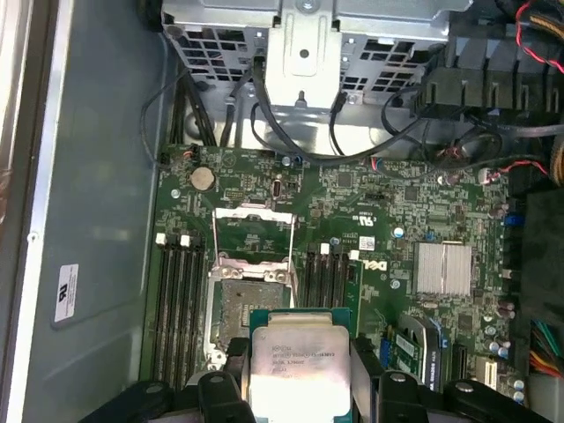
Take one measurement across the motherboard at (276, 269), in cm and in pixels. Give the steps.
Actual size ≈ 30.1 cm
Edge pixels: (150, 265), (501, 278)
Size in the image = √((501 − 150)² + (278 − 265)²) = 351 px
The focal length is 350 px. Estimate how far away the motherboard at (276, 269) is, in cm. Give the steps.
Depth = focal length × actual size ÷ size in the image = 350 × 30.1 ÷ 351 = 30.0 cm
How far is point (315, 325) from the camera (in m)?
0.154
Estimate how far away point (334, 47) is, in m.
0.228
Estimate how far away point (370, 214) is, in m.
0.301
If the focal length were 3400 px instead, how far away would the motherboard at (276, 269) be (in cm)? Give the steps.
Depth = focal length × actual size ÷ size in the image = 3400 × 30.1 ÷ 351 = 291.6 cm
